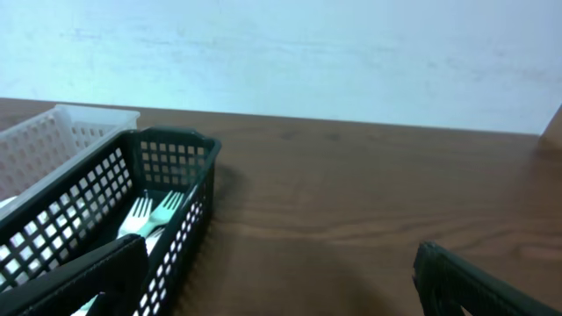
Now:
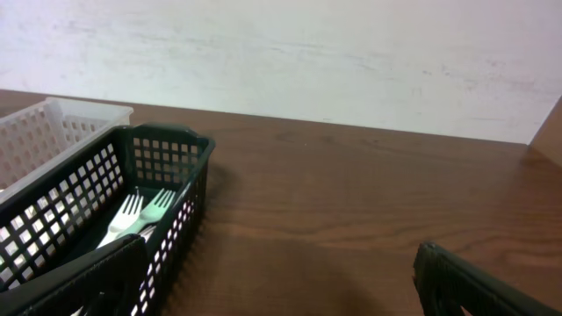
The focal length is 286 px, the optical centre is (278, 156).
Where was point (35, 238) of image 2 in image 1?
[49, 242]
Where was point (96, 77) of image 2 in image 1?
[103, 83]
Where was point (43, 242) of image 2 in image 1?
[56, 246]
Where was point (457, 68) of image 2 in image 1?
[464, 59]
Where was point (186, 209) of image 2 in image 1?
[194, 210]
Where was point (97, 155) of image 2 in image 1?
[105, 160]
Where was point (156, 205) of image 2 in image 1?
[165, 208]
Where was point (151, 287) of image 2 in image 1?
[162, 288]
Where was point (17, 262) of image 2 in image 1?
[32, 267]
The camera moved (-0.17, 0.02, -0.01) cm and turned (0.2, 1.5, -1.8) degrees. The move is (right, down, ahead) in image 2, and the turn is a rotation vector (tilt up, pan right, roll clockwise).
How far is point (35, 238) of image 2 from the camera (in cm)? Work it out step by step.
Same point in image 1: (49, 242)
Lens distortion: small
With the camera's turn undone = (49, 242) rotated by (-0.2, -1.5, 1.8) degrees = (34, 237)
Shift in x = 34 - 35 = -1 px, too small to triangulate
Depth ≈ 24.3 cm
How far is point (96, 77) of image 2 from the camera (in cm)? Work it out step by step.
Same point in image 1: (103, 83)
Lens distortion: small
With the camera's turn undone = (103, 83) rotated by (-0.2, -1.5, 1.8) degrees = (95, 77)
Shift in x = 95 - 96 = -1 px, too small to triangulate
Depth ≈ 58.9 cm
